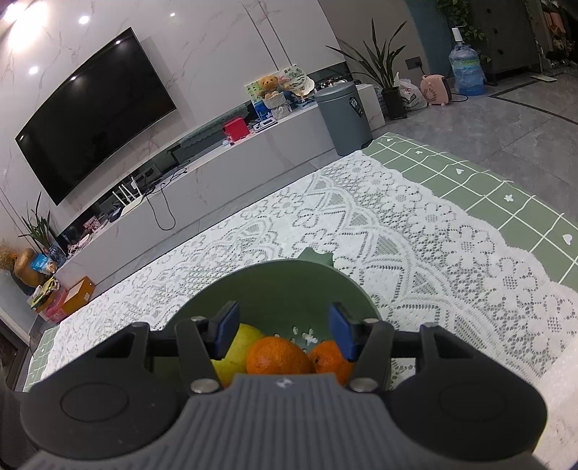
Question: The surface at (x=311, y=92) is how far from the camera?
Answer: 160 centimetres from the camera.

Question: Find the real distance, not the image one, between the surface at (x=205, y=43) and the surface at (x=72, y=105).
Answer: The distance is about 101 centimetres.

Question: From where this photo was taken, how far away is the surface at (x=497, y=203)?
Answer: I'd estimate 26 centimetres.

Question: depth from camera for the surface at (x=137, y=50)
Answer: 120 centimetres, roughly.

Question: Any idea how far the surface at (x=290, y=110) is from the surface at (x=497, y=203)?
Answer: It comes to 161 centimetres.

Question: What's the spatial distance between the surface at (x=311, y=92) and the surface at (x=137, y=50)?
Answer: Roughly 120 centimetres in a straight line.

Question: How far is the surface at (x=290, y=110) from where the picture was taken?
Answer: 163 centimetres from the camera.

